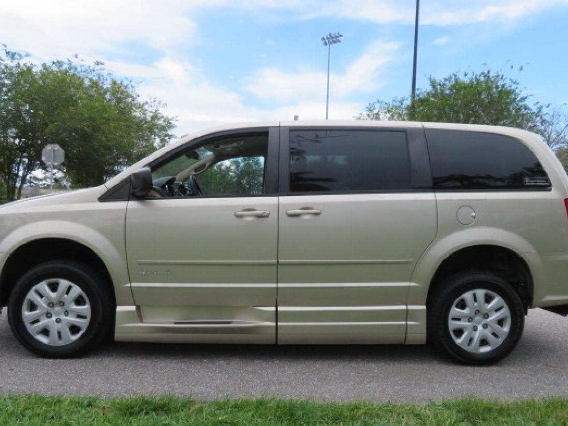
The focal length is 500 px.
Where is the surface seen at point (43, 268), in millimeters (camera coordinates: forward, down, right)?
(3882, 431, -1863)

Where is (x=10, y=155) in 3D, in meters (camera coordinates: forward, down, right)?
(22.30, -2.54, -12.09)

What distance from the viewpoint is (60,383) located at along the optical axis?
3.40 m

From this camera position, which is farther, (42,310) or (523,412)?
(42,310)

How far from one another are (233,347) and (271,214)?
4.32 ft

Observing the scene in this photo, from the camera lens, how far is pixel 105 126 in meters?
23.6

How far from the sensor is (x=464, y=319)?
12.8ft

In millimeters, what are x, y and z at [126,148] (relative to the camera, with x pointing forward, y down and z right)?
(26586, -3384, -8286)

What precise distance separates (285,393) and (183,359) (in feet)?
3.49

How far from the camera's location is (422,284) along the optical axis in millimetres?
3862

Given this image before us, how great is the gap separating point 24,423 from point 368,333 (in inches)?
94.4

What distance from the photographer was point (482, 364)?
3955 mm

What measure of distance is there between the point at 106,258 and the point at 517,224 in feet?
10.4

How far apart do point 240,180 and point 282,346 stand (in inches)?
59.3

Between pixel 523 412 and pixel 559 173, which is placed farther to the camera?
pixel 559 173

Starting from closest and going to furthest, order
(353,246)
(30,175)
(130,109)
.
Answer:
(353,246), (30,175), (130,109)

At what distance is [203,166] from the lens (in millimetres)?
4221

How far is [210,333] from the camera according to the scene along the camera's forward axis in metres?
3.85

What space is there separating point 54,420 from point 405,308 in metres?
2.52

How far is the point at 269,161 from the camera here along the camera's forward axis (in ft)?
13.1

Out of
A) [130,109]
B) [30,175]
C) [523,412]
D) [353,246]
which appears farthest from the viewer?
[130,109]

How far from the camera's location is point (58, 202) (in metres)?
3.95

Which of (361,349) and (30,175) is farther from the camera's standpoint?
(30,175)
